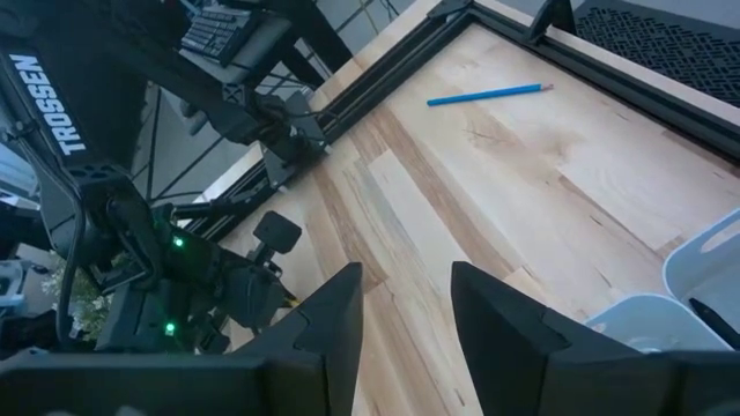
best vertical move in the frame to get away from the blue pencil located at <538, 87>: down
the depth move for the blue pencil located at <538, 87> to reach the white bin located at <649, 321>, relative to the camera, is closer
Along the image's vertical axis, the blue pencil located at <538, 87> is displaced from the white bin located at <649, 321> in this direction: up.
